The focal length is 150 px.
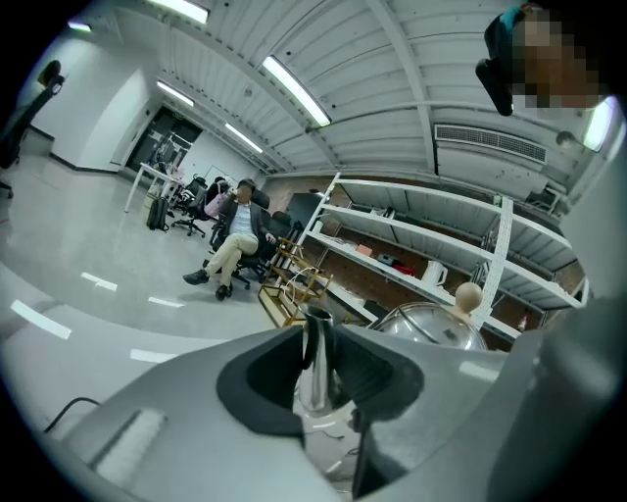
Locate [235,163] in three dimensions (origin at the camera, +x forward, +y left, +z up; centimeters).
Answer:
(413.3, 263.8, 299.4)

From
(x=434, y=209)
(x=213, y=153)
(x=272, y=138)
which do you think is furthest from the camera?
(x=213, y=153)

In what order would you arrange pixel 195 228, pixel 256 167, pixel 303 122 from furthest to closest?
pixel 256 167
pixel 195 228
pixel 303 122

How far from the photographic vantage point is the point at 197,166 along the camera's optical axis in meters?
3.44

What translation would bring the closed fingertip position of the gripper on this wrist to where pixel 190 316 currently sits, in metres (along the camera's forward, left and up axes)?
(0.719, 0.898, -0.397)

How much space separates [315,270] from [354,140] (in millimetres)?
2350

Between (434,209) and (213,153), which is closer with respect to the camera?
(434,209)

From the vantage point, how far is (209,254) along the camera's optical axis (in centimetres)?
193.9

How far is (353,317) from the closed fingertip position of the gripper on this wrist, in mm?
1853

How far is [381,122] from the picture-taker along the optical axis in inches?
60.42

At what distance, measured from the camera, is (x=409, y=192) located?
129.0 centimetres

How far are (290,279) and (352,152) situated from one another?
2.59 metres

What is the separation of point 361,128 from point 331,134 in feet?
2.12

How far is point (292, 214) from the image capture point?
265.0 centimetres

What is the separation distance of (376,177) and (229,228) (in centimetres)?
235.3

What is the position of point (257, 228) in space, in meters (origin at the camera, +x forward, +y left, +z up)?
(1.613, 0.660, 0.278)

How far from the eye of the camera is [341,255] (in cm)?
220.7

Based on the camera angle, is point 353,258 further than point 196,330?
Yes

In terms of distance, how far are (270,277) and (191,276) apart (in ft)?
4.73

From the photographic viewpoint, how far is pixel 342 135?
216.2 centimetres

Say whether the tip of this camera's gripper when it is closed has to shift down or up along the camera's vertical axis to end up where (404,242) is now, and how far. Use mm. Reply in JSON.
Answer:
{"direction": "up", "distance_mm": 177}

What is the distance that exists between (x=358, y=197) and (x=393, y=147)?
102.1cm

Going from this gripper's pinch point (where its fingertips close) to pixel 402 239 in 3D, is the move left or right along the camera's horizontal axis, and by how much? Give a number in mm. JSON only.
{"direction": "right", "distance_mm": 969}

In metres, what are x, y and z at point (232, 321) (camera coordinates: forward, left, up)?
(1.063, 0.676, -0.557)

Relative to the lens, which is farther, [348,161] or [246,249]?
[348,161]

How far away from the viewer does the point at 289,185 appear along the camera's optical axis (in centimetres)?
399.2

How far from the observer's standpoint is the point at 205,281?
1.07 meters
